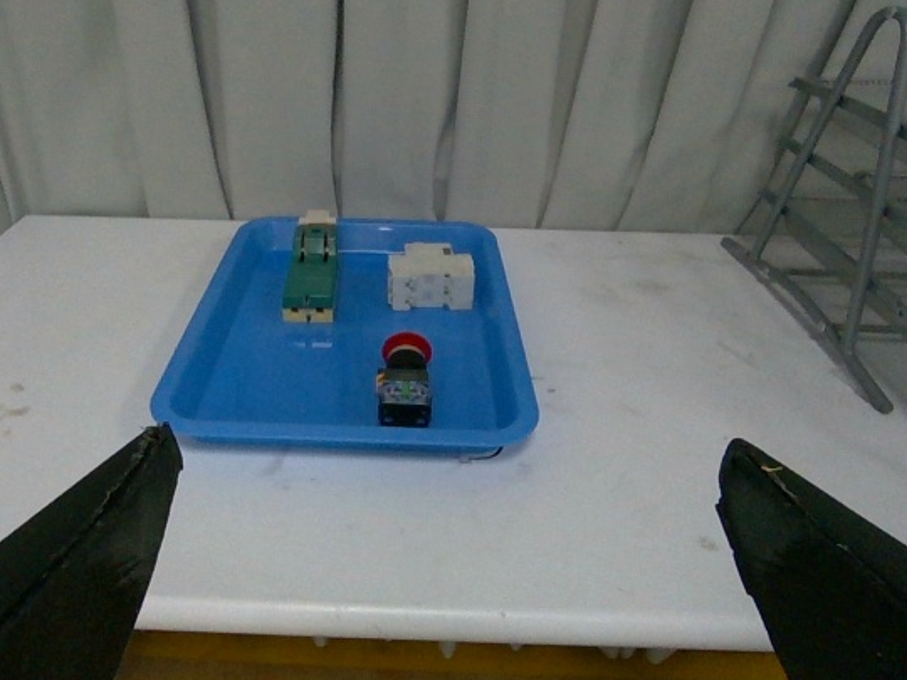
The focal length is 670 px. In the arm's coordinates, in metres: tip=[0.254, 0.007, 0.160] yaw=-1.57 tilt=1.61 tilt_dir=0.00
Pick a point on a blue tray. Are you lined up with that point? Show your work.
Blue tray: pixel (246, 385)
Going straight down, the gripper lands: below the image
Error right in the image: about -0.103 m
Error up in the image: about 0.344 m
Image right, in the arm's axes = (cos(yaw), sin(yaw)) = (cos(-1.57), sin(-1.57)) = (0.001, -1.000)
Image up, in the arm's axes = (-sin(yaw), cos(yaw)) = (1.000, 0.001)
Move = error right * image right + error up * image up = -0.103 * (0.001, -1.000) + 0.344 * (1.000, 0.001) = (0.344, 0.103) m
Target = tip + move = (0.254, 0.007) + (0.344, 0.103) = (0.598, 0.110) m
Distance to move = sqrt(0.344^2 + 0.103^2) = 0.359 m
Lined up (within 0.02 m)? 0.359 >= 0.02, so no
